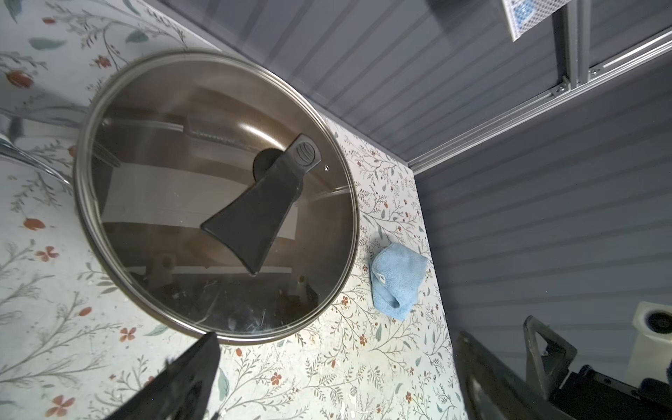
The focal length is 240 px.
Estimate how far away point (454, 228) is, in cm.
74.7
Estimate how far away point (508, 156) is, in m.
0.668
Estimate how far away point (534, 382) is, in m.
0.232
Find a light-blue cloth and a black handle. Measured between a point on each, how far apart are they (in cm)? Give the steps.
Light-blue cloth: pixel (397, 279), depth: about 44.3 cm
Black handle: pixel (262, 203), depth: about 16.8 cm
Offset in the image plane: about 21.1 cm
Depth offset = 44.3 - 16.8 = 27.5 cm
Distance = sqrt(offset in the image plane^2 + depth offset^2) = sqrt(21.1^2 + 27.5^2) = 34.7 cm
